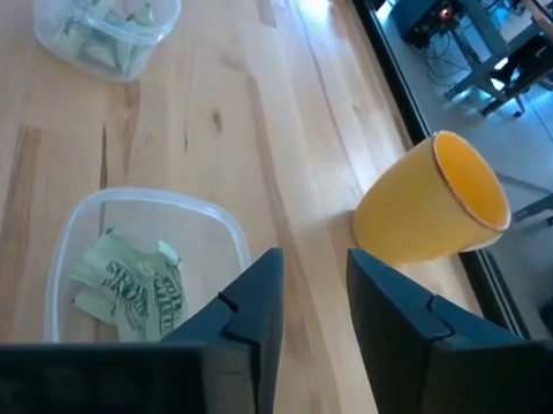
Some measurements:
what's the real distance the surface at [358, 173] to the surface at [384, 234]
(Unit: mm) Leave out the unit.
101
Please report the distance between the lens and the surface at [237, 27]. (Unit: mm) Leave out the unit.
386
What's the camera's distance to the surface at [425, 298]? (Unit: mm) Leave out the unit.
75
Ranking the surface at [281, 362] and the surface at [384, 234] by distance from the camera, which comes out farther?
surface at [384, 234]
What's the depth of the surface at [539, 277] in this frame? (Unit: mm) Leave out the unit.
2365
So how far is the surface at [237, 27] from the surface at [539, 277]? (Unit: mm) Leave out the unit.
2720
